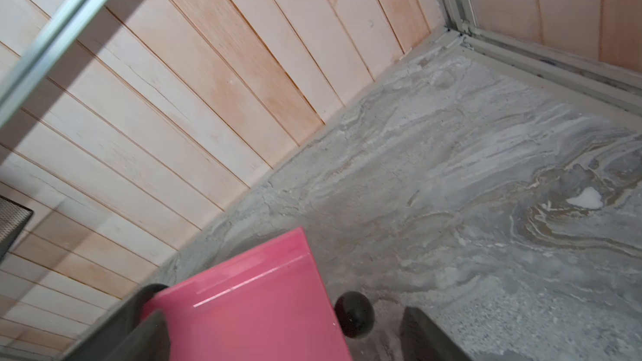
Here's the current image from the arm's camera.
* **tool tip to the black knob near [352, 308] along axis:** 0.088 metres
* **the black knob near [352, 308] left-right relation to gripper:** right
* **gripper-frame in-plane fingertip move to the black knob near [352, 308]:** 0.047 metres right / 0.103 metres down
